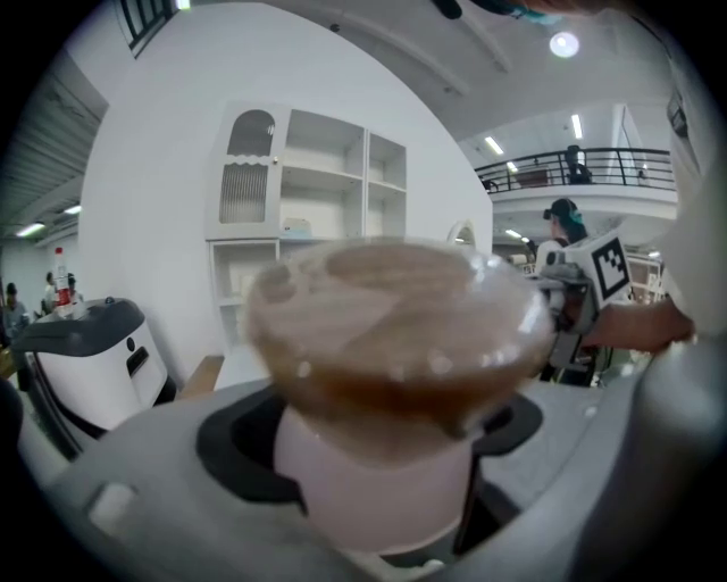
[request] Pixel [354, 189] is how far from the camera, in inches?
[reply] 34.8 inches
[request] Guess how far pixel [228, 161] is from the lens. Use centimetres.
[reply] 49.0 centimetres
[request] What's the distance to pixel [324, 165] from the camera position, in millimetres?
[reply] 903 millimetres
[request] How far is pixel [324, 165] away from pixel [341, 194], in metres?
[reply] 0.214 metres
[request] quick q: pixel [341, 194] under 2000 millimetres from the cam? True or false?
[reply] true
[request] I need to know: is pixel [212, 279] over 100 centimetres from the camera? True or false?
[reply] false
